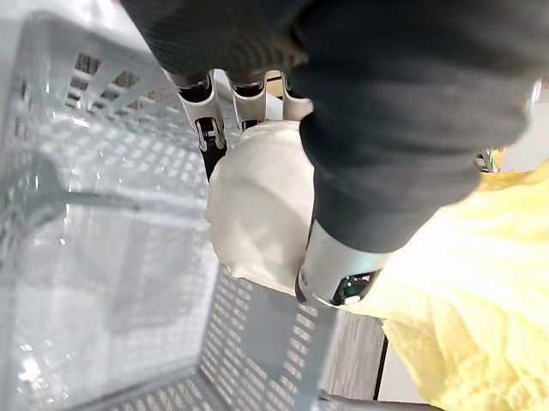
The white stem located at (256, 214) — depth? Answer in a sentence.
From the look of it, the white stem located at (256, 214) is 12.5 cm from the camera.
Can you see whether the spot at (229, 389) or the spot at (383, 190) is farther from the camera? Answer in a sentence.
Between the spot at (229, 389) and the spot at (383, 190), the object deeper in the scene is the spot at (229, 389).
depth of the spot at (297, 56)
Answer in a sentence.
The camera is separated from the spot at (297, 56) by 6.1 cm.
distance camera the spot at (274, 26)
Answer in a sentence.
The range from the camera to the spot at (274, 26) is 5.7 cm.
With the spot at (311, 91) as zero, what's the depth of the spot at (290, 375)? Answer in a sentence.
In this image, the spot at (290, 375) is behind the spot at (311, 91) by roughly 23.1 cm.
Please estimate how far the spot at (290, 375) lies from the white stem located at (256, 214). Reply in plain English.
Straight-line distance, the spot at (290, 375) to the white stem located at (256, 214): 24.1 cm.
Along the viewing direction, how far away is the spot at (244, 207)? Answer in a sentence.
From where the picture was taken, the spot at (244, 207) is about 12.7 cm away.
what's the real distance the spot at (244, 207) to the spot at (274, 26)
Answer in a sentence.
A straight line from the spot at (244, 207) to the spot at (274, 26) would be 8.1 cm long.
